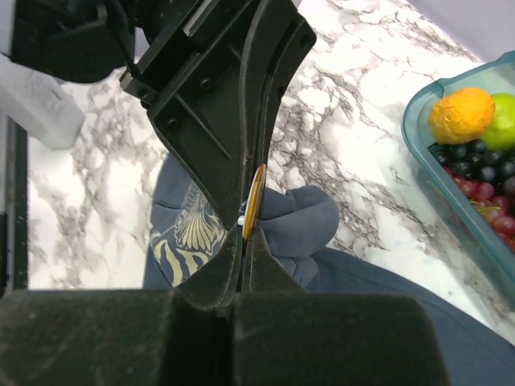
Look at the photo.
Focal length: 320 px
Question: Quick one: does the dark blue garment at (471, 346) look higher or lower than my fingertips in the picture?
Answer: lower

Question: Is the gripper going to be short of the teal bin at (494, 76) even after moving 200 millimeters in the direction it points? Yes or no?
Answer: yes

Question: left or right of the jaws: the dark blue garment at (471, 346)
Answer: right

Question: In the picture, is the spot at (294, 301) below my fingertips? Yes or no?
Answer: yes

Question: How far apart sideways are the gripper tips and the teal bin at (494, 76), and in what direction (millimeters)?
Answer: 286 millimeters right

